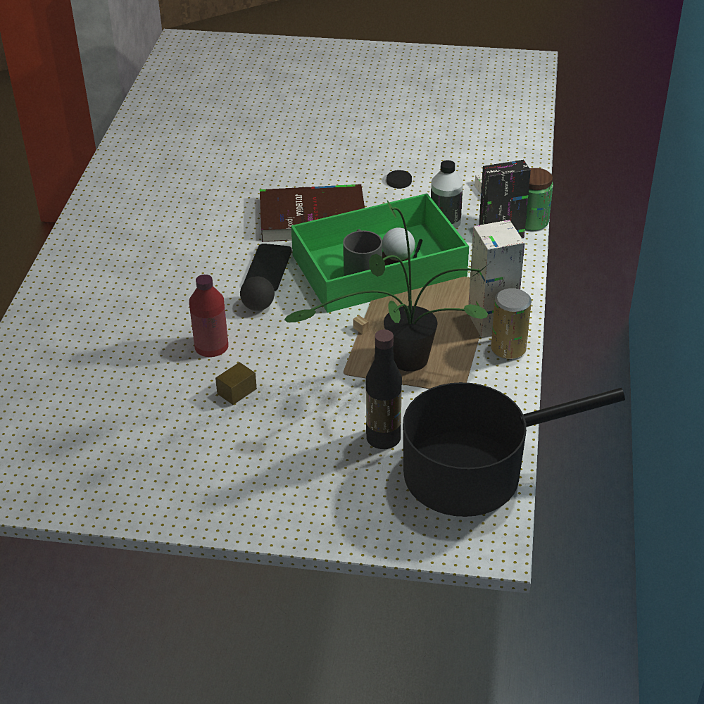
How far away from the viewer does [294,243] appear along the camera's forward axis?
253.5 centimetres

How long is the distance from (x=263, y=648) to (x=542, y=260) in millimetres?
1102

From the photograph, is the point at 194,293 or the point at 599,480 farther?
the point at 599,480

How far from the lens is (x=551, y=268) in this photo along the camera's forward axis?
394.8 cm

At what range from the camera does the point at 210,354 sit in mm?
2336

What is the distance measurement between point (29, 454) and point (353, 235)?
2.490 ft

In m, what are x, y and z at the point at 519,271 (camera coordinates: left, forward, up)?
(-0.305, 2.288, 0.147)

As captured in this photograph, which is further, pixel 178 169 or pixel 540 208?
pixel 178 169

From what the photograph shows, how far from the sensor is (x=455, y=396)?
212.6cm

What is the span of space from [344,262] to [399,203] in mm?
212

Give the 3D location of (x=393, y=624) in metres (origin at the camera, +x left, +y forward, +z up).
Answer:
(-0.098, 2.933, -0.636)

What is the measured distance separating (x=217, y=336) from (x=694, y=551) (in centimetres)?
93.8

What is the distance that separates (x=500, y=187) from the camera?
2508mm

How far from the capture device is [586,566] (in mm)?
3055

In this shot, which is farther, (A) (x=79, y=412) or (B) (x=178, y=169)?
(B) (x=178, y=169)

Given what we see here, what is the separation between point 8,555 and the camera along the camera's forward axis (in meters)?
3.104

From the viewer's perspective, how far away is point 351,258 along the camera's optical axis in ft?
7.995
